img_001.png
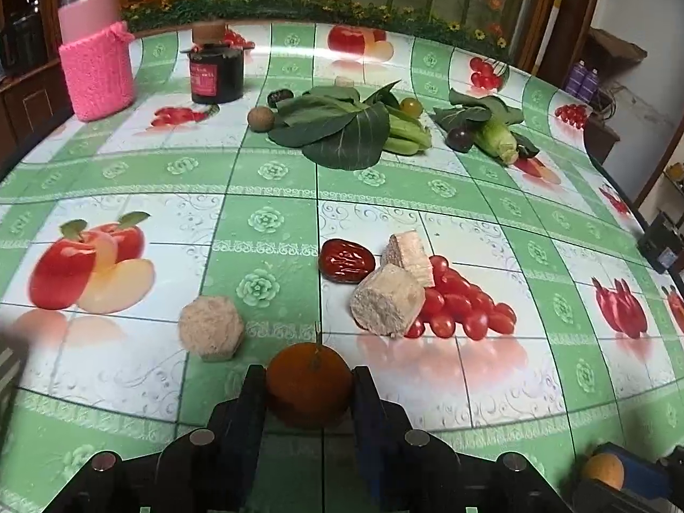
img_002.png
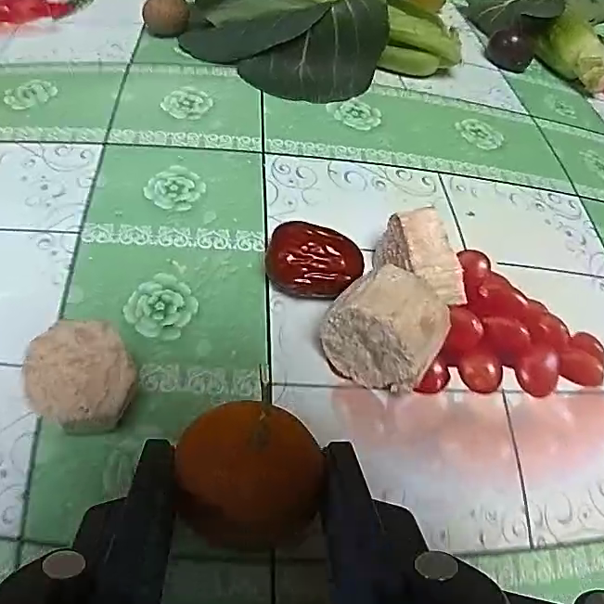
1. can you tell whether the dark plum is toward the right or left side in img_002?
Right
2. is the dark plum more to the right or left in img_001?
Right
